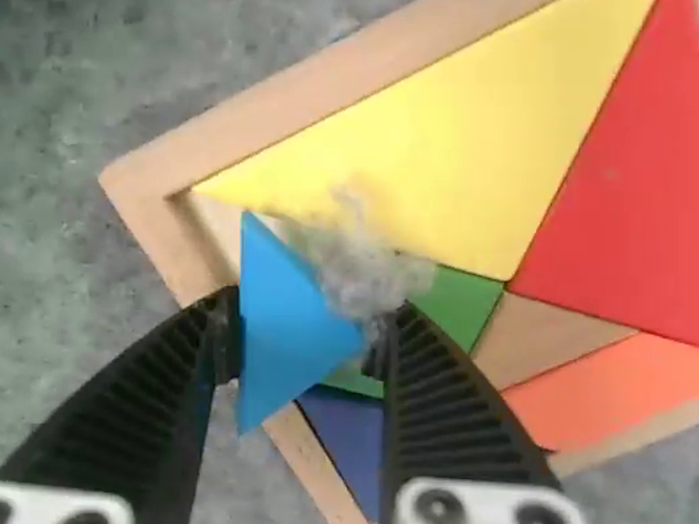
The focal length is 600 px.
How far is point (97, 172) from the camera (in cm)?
12.4
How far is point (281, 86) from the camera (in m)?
0.113
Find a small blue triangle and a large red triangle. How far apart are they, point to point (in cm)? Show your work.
Small blue triangle: at (298, 340), depth ≈ 11.5 cm
Large red triangle: at (616, 254), depth ≈ 13.0 cm
Difference across the image ≈ 7.1 cm
Depth difference = 13.0 - 11.5 = 1.5 cm
Total distance = √(difference across the image² + depth difference²) = √(7.1² + 1.5²) = 7.3 cm
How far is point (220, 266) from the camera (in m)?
0.128
